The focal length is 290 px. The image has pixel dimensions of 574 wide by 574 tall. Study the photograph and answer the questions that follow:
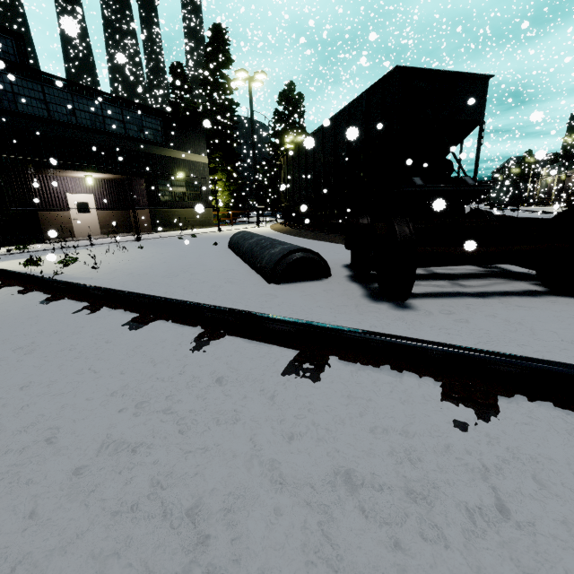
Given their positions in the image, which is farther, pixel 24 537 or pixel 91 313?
pixel 91 313

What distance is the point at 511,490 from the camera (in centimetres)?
97

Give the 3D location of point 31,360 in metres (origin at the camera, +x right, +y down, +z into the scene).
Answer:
(-1.78, 0.52, 2.00)

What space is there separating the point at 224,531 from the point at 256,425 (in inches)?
17.7

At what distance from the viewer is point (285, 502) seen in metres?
0.97

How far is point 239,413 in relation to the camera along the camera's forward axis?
138 cm

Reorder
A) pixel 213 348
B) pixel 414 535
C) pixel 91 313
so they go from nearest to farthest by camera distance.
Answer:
pixel 414 535 → pixel 213 348 → pixel 91 313

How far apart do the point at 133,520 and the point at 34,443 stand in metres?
0.70

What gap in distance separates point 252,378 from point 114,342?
1275mm

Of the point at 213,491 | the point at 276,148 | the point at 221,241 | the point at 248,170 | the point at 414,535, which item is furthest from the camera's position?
the point at 248,170

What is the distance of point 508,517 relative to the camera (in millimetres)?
891

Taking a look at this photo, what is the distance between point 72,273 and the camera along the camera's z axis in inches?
228

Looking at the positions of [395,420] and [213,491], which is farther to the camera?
[395,420]

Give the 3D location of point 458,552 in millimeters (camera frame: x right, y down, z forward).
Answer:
(482, 746, 805)

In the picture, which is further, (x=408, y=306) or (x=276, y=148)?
(x=276, y=148)

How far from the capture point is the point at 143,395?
1.58 meters

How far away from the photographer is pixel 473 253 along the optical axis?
3262mm

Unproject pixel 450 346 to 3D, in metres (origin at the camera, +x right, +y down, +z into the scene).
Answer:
(0.89, 0.32, 1.55)

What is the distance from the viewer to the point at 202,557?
81cm

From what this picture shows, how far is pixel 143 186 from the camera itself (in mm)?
18484

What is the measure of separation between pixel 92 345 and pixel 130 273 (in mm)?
3712

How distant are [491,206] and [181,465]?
6988 cm

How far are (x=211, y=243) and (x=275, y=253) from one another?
22.9ft
